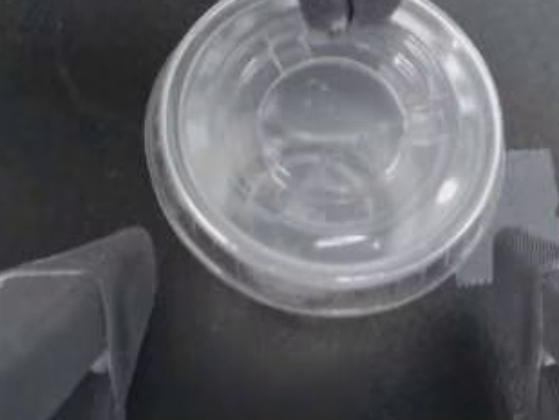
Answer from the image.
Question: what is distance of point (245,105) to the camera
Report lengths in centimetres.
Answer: It's roughly 17 cm from the lens.

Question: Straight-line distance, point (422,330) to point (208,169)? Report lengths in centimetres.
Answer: About 4 cm.

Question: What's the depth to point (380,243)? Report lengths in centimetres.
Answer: About 16 cm from the camera.

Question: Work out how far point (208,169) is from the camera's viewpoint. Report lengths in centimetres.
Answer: About 17 cm from the camera.

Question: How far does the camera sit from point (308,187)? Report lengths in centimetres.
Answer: The camera is 17 cm from point (308,187).

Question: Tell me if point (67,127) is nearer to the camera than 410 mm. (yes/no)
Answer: Yes.

